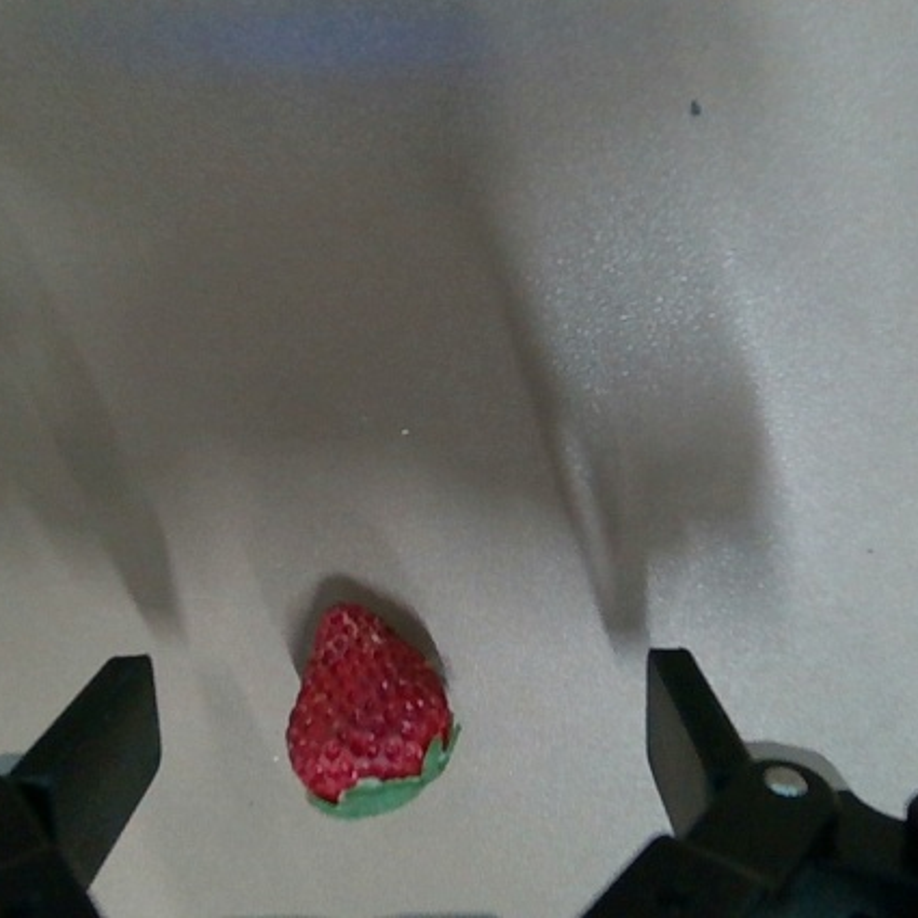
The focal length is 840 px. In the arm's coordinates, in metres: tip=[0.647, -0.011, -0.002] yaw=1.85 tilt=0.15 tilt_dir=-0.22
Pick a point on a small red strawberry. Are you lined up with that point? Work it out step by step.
Small red strawberry: pixel (370, 735)
Going straight down, the gripper lands at: (404, 707)
Offset right in the image ~ -0.003 m
Offset up in the image ~ 0.006 m, after correcting for the viewing angle (in raw pixels, the point is below the landing spot)
Image right, in the arm's axes = (cos(yaw), sin(yaw)) = (cos(1.85), sin(1.85)) = (-0.276, 0.961)
Image up, in the arm's axes = (-sin(yaw), cos(yaw)) = (-0.961, -0.276)
Move = offset right * image right + offset up * image up = -0.003 * (-0.276, 0.961) + 0.006 * (-0.961, -0.276) = (-0.005, -0.005) m
New position = tip + move = (0.647, -0.011) + (-0.005, -0.005) = (0.642, -0.016) m
Length of the move = sqrt((-0.005)**2 + (-0.005)**2) = 0.007 m
Lined up (within 0.02 m)? 0.007 < 0.02, so yes
